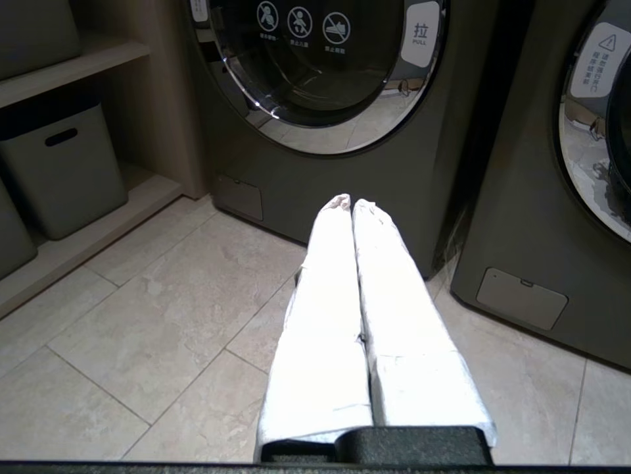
Q1. Estimate depth: the spot at x=244, y=187.
A1. 1.158 meters

Q2. Tell which is farther away: the spot at x=219, y=383 or the spot at x=189, y=143.
A2. the spot at x=189, y=143

Q3. quick q: the spot at x=219, y=322 under 2 meters from the cam? Reply YES or NO.
A3. YES

Q4. The spot at x=196, y=223 is less than 0.6 meters from camera, true? Reply YES or NO.
A4. NO

Q5. Kindly provide the distance between the spot at x=219, y=383 and the spot at x=189, y=143.
A5. 0.674 meters

